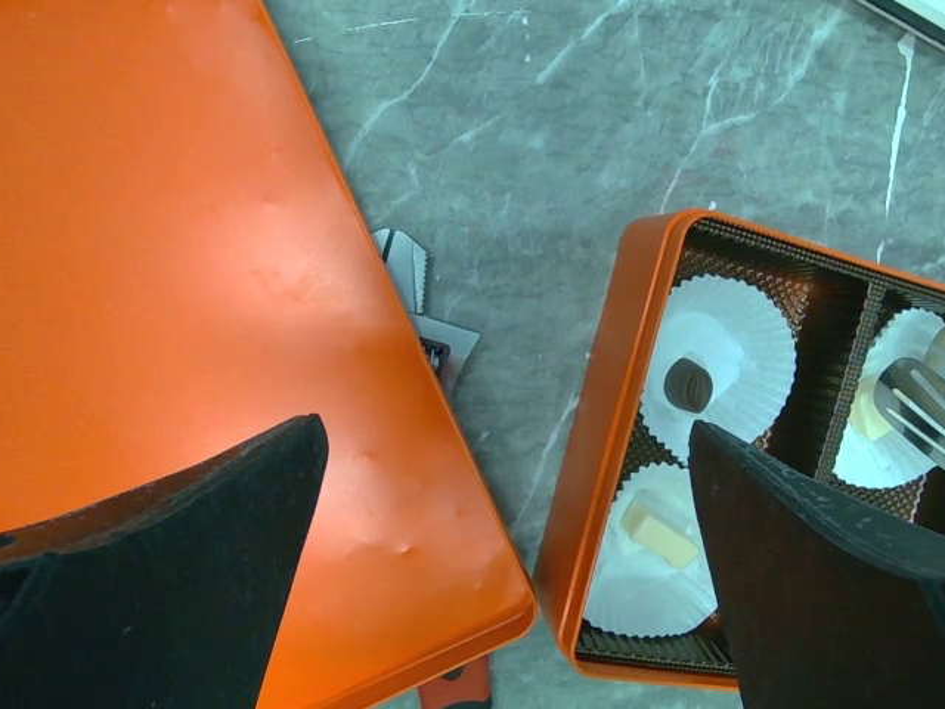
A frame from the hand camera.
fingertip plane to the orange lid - 10 cm
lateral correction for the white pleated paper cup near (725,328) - right
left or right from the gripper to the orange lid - left
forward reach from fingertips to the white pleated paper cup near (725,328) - 13 cm
